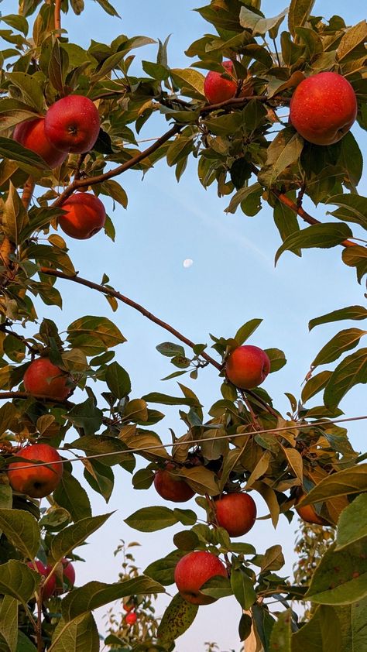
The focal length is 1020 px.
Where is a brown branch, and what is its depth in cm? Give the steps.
Pixel: (149, 316)
Edge pixels: (42, 267), (276, 416)
Size in pixels = sqrt((276 - 42)^2 + (416 - 267)^2) = 277 px
Actual size ≈ 40.8 cm
Distance = focal length * actual size / size in pixels = 1020 * 40.8 / 277 = 150.2 cm
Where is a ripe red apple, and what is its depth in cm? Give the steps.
Pixel: (323, 108)
Edge pixels: (312, 142), (335, 73)
Size in pixels = sqrt((335 - 312)^2 + (142 - 73)^2) = 73 px
Actual size ≈ 8.5 cm
Distance = focal length * actual size / size in pixels = 1020 * 8.5 / 73 = 118.8 cm
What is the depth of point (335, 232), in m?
1.137
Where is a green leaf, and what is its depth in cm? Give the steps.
Pixel: (105, 595)
Edge pixels: (62, 605), (159, 584)
Size in pixels = sqrt((159 - 62)^2 + (605 - 584)^2) = 99 px
Actual size ≈ 8.5 cm
Distance = focal length * actual size / size in pixels = 1020 * 8.5 / 99 = 87.6 cm
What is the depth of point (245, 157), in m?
1.390
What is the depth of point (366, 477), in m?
0.720
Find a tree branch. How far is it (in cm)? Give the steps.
Pixel: (116, 169)
Edge pixels: (51, 205), (181, 128)
Size in pixels = sqrt((181 - 51)^2 + (205 - 128)^2) = 151 px
Actual size ≈ 20.4 cm
Distance = focal length * actual size / size in pixels = 1020 * 20.4 / 151 = 137.8 cm
